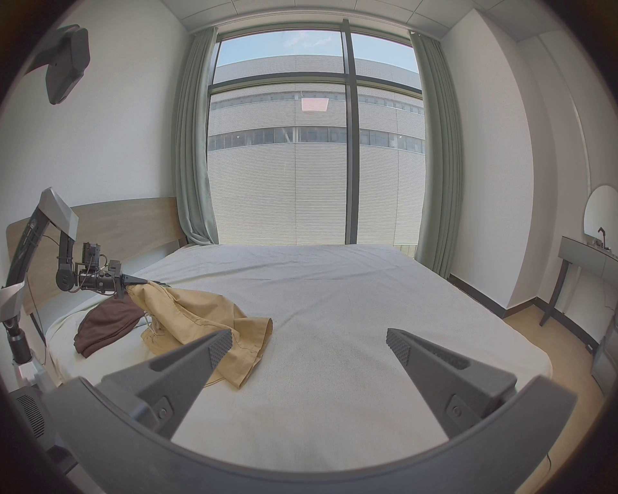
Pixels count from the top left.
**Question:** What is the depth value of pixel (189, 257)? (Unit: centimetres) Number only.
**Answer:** 108.6

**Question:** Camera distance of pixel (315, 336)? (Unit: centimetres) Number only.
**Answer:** 45.2

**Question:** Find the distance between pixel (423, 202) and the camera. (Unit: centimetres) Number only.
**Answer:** 138.1

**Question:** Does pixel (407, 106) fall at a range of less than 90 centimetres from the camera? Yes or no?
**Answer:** No.

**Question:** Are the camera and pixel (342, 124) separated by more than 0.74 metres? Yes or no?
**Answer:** Yes.

